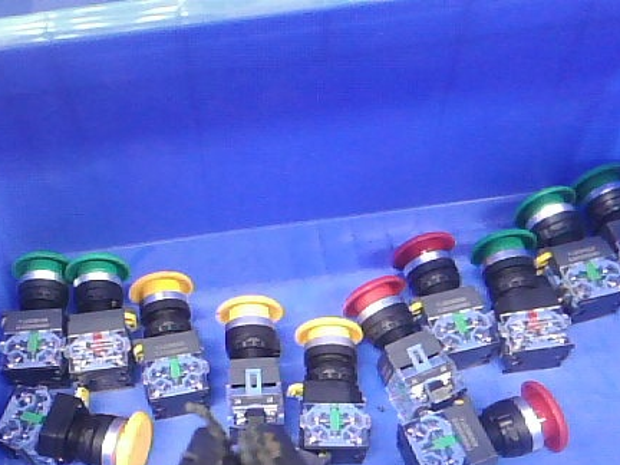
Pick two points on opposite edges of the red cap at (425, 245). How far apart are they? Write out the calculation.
Actual size ≈ 3.5 cm
Endpoints: (394, 258), (452, 235)
Size in the image = √((452 - 394)² + (258 - 235)²) = 62 px
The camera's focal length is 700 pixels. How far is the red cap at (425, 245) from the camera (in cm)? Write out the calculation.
Distance = focal length · actual size / size in the image = 700 · 3.5 / 62 = 39.5 cm
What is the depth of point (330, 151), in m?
0.410
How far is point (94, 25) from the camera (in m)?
0.332
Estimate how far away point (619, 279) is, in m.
0.394
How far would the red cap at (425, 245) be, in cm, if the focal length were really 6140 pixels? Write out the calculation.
Distance = focal length · actual size / size in the image = 6140 · 3.5 / 62 = 346.6 cm
